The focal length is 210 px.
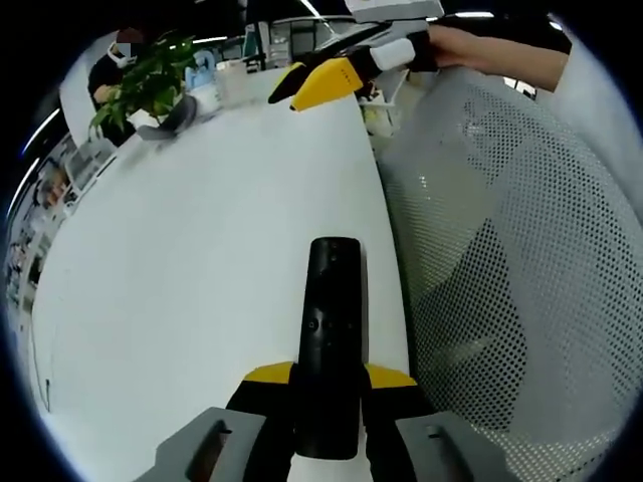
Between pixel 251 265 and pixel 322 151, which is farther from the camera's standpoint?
pixel 322 151

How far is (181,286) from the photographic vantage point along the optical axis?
154 millimetres

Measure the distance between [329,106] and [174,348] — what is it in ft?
1.532

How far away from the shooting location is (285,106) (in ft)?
1.217

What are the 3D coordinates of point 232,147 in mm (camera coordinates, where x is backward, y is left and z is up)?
(-278, 159, 177)

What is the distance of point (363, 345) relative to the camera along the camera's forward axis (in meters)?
0.130

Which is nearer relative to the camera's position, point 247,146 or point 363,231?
point 363,231

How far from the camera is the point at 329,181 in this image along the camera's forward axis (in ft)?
0.718

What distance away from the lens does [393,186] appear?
215mm

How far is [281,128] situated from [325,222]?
235mm

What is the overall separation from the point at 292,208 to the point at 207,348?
5.72 inches

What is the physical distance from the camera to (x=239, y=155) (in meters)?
0.261

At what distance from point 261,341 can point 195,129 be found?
20.40 inches

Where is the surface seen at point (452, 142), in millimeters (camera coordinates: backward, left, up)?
(-146, -106, 103)

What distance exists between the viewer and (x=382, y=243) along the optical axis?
17.5cm

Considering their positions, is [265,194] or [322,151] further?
[322,151]

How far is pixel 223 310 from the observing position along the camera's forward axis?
5.69 inches

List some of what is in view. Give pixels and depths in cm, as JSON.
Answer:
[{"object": "white table", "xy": [200, 252], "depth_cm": 17.3}, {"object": "black remote control", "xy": [332, 331], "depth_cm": 11.3}]
